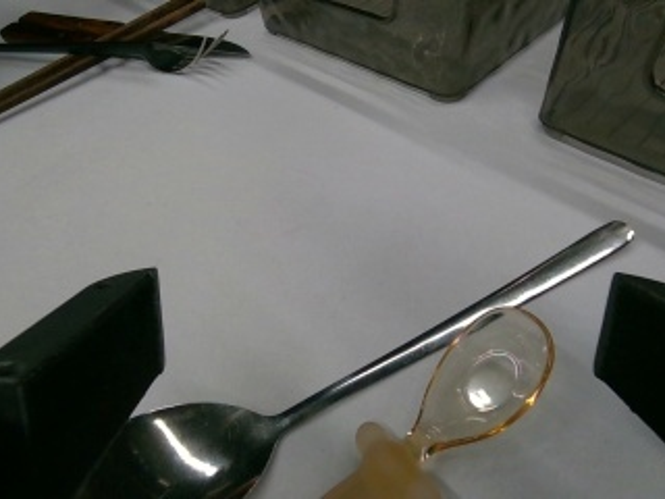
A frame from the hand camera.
**Question:** i need the depth for point (237, 439)
(in cm)
**Answer:** 12.5 centimeters

**Question:** Pick the nearer of point (381, 410) and point (50, 408).
**Answer:** Point (50, 408)

**Question:** Looking at this photo, is point (206, 32) farther from the camera than point (406, 416)? Yes or no?
**Answer:** Yes

**Question:** For this image, determine the depth of point (576, 127). (in cm)
**Answer:** 18.3 centimeters

**Question:** I'd like to know the distance between point (206, 32) and point (406, 416). (in cm)
**Answer:** 27.9 centimeters

**Question:** Distance of point (468, 346) from the lens (cm)?
**Answer:** 13.6 centimeters

